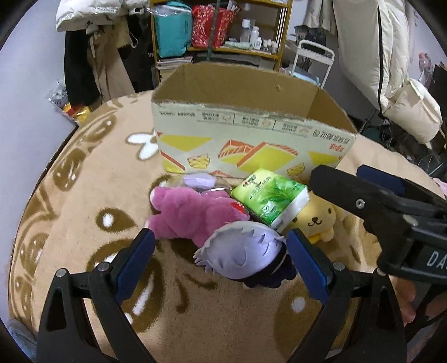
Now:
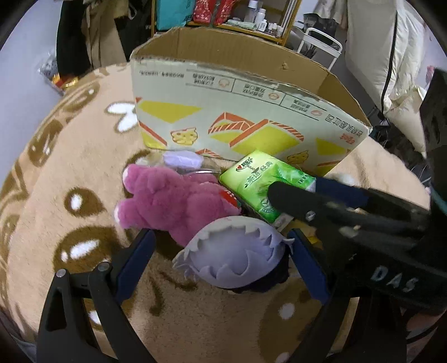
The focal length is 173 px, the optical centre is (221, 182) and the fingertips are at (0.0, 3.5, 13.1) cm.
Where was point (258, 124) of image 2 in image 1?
[257, 146]
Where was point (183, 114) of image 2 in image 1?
[197, 144]
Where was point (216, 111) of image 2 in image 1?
[222, 139]
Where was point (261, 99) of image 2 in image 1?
[257, 127]
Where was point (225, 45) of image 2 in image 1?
[225, 76]
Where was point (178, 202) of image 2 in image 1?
[199, 214]
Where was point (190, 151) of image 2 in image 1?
[204, 173]
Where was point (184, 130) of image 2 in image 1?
[199, 156]
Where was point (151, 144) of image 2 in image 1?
[170, 169]
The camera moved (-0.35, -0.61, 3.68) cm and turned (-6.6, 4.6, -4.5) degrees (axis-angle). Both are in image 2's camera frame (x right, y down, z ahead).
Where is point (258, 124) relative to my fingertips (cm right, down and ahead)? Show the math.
Match in image 1: (257, 146)
Lens distortion: small
Corrected for the turn = (257, 146) rotated by (6.6, -4.6, 4.5) degrees = (247, 128)
Parallax in x = 247 − 258 = -11 px
Pixels from centre = 247 − 221 = 26 px
Depth = (focal length × move right − pixels from centre × move ahead) / parallax = (173 × (-0.35) − 26 × 3.68) / (-11) = (-60.55 − 95.68) / (-11) = -156.23 / (-11) = 14.2 cm
Right of the camera ≈ 3.2 cm
Down from the camera ≈ -5.1 cm
From the fingertips = (right, down, depth) − fingertips = (3.2, -5.1, 14.2) − (0.0, 3.5, 13.1) = (3.2, -8.6, 1.1) cm
Between the fingers? no
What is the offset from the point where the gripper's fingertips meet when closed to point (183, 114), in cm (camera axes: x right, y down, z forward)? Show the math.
Match in image 1: (197, 144)
Lens distortion: small
Corrected for the turn = (197, 144) rotated by (6.6, -4.6, 4.5) degrees = (186, 119)
Parallax in y = 119 − 114 = 5 px, too small to triangulate
Estimated depth ≈ 14.2 cm
Right of the camera ≈ -3.3 cm
Down from the camera ≈ -5.9 cm
From the fingertips = (right, down, depth) − fingertips = (-3.3, -5.9, 14.2) − (0.0, 3.5, 13.1) = (-3.3, -9.4, 1.1) cm
Between the fingers? no
